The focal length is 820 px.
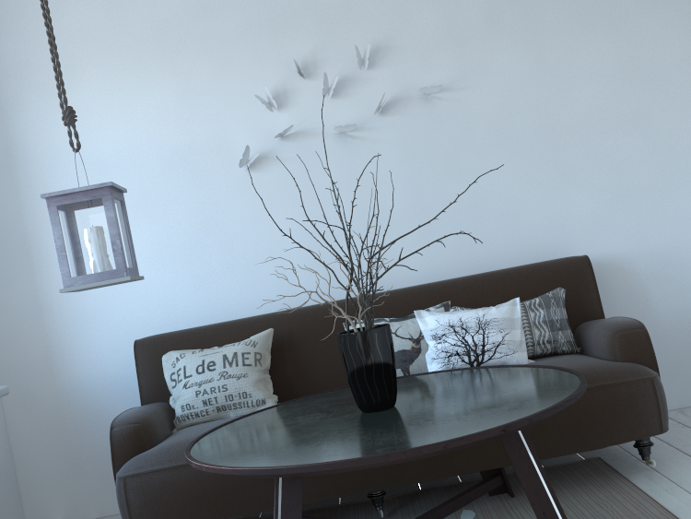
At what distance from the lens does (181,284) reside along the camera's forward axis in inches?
156

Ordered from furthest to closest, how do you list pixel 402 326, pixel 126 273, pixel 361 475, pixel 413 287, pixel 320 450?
1. pixel 413 287
2. pixel 402 326
3. pixel 361 475
4. pixel 126 273
5. pixel 320 450

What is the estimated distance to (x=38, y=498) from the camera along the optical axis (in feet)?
13.0

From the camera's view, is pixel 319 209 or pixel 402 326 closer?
pixel 402 326

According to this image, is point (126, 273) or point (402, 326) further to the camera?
point (402, 326)

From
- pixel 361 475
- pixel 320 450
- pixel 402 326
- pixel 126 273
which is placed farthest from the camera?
pixel 402 326

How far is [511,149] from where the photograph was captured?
3.97 m

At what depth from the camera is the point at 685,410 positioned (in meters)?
3.90

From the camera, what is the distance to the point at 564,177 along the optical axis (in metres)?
3.97

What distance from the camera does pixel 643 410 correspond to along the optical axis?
9.85 feet

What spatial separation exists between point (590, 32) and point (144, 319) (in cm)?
256

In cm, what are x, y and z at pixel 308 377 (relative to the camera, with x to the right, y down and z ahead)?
(-17, 53, 366)

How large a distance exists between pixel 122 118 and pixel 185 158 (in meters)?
0.36

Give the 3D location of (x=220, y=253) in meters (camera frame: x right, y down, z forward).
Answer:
(-0.61, -0.03, 3.97)

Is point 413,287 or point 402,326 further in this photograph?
point 413,287

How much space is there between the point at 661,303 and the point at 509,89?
1.27 meters

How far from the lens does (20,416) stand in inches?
156

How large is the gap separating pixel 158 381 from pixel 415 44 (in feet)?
6.56

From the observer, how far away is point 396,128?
3974 mm

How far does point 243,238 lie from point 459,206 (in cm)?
106

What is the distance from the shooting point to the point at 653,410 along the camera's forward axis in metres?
3.02

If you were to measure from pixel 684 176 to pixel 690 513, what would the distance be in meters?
1.92

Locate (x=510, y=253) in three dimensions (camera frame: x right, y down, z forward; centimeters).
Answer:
(80, -3, 397)
